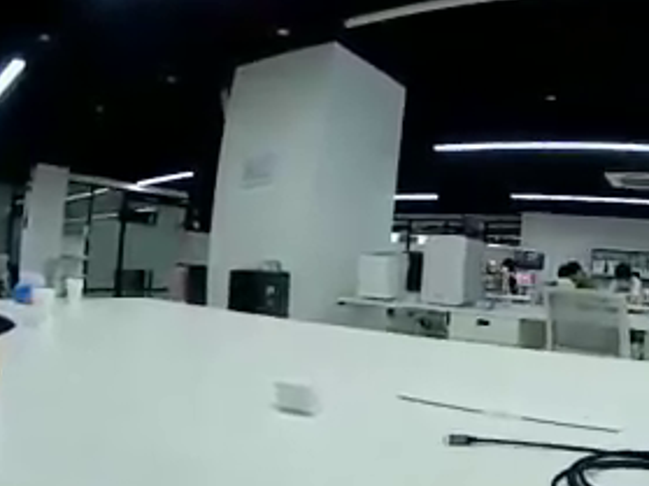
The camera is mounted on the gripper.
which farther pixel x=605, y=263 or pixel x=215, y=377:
pixel x=605, y=263
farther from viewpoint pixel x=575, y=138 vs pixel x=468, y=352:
pixel x=575, y=138
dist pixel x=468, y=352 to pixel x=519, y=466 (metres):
0.69
